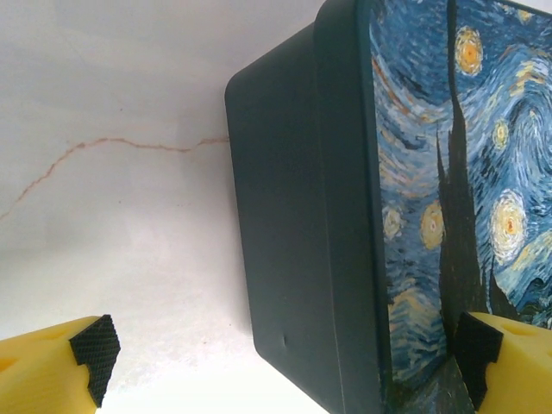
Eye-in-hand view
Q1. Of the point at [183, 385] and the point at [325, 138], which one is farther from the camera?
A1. The point at [183, 385].

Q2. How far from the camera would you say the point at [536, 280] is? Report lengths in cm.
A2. 11.6 cm.

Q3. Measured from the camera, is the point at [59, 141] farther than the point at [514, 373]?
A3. Yes.

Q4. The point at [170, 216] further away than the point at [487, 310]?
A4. Yes.

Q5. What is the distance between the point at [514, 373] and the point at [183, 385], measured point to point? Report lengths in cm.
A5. 12.0 cm.

